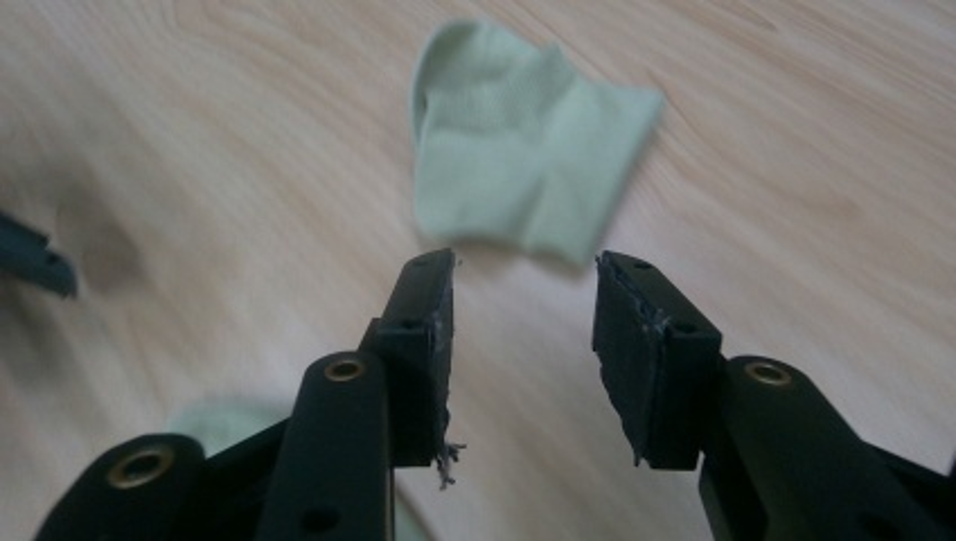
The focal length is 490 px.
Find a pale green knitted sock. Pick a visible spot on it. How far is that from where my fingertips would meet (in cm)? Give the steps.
Where the fingertips would meet: at (516, 298), depth ~ 11.2 cm
Pale green knitted sock: at (528, 134), depth ~ 20.7 cm
Ahead = object depth - fingertip depth = 20.7 - 11.2 = 9.5 cm
Right of the fingertips ~ 1.3 cm
Down from the fingertips ~ -6.4 cm
Straight-line distance = sqrt(ahead**2 + right**2 + down**2) = sqrt(9.5**2 + 1.3**2 + (-6.4)**2) = 11.5 cm
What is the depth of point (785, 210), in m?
0.185
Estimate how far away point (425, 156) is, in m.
0.190
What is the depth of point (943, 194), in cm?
18.4
